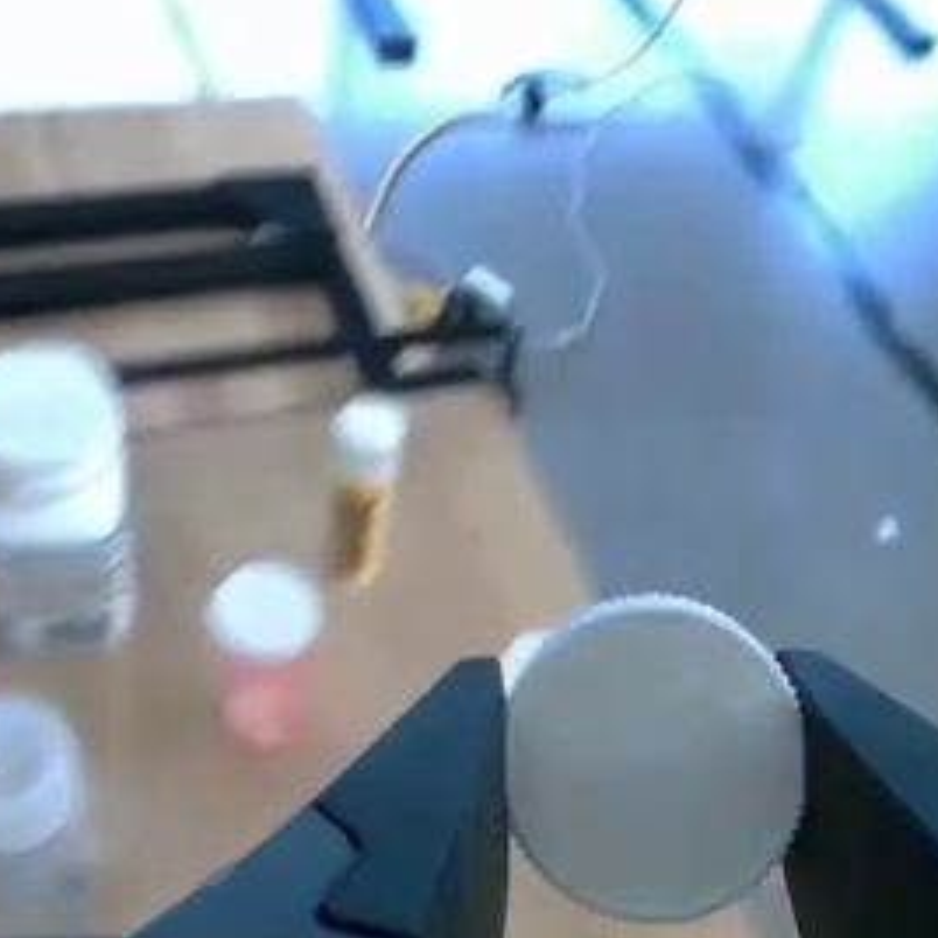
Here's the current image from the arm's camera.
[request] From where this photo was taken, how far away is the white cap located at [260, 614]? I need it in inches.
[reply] The depth is 11.0 in.
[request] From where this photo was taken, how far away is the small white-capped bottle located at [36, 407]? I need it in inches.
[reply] The depth is 10.8 in.
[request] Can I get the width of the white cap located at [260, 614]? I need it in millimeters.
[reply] Just about 28 mm.
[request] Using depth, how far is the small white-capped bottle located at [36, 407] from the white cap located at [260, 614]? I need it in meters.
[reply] approx 0.074 m
